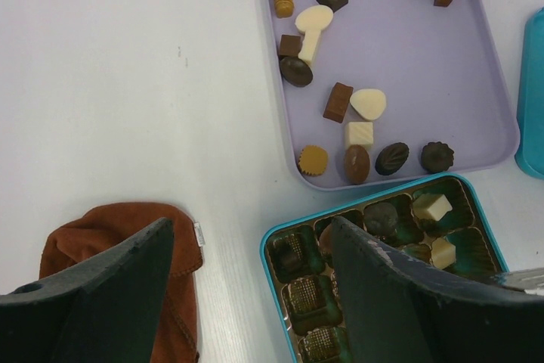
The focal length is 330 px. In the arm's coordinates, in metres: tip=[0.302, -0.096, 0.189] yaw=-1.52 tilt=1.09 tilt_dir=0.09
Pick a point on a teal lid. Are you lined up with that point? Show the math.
Teal lid: at (542, 156)
Going straight down, the gripper lands at: (264, 234)
Error right in the picture ≈ 0.268 m
Error up in the picture ≈ 0.072 m
Picture right, in the arm's axes = (cos(yaw), sin(yaw)) = (cos(-1.52), sin(-1.52)) = (0.051, -0.999)
Picture up, in the arm's axes = (-sin(yaw), cos(yaw)) = (0.999, 0.051)
Move = error right × picture right + error up × picture up = 0.268 × (0.051, -0.999) + 0.072 × (0.999, 0.051) = (0.086, -0.264) m
New position = tip + move = (0.302, -0.096) + (0.086, -0.264) = (0.388, -0.360) m
Distance to move = √(0.086² + (-0.264)²) = 0.278 m
Lined up (within 0.02 m)? 0.278 ≥ 0.02, so no
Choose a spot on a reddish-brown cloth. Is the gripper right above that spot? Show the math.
Reddish-brown cloth: at (112, 221)
Going straight down, the gripper lands at: (264, 234)
Error right in the picture ≈ -0.152 m
Error up in the picture ≈ 0.017 m
Picture right, in the arm's axes = (cos(yaw), sin(yaw)) = (cos(-1.52), sin(-1.52)) = (0.051, -0.999)
Picture up, in the arm's axes = (-sin(yaw), cos(yaw)) = (0.999, 0.051)
Move = error right × picture right + error up × picture up = -0.152 × (0.051, -0.999) + 0.017 × (0.999, 0.051) = (0.009, 0.153) m
New position = tip + move = (0.302, -0.096) + (0.009, 0.153) = (0.311, 0.057) m
Distance to move = √(0.009² + 0.153²) = 0.153 m
Lined up (within 0.02 m)? 0.153 ≥ 0.02, so no
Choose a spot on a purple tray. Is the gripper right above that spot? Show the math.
Purple tray: at (409, 48)
Going straight down, the gripper lands at: (264, 234)
Error right in the picture ≈ 0.152 m
Error up in the picture ≈ 0.194 m
Picture right, in the arm's axes = (cos(yaw), sin(yaw)) = (cos(-1.52), sin(-1.52)) = (0.051, -0.999)
Picture up, in the arm's axes = (-sin(yaw), cos(yaw)) = (0.999, 0.051)
Move = error right × picture right + error up × picture up = 0.152 × (0.051, -0.999) + 0.194 × (0.999, 0.051) = (0.202, -0.142) m
New position = tip + move = (0.302, -0.096) + (0.202, -0.142) = (0.504, -0.238) m
Distance to move = √(0.202² + (-0.142)²) = 0.247 m
Lined up (within 0.02 m)? 0.247 ≥ 0.02, so no
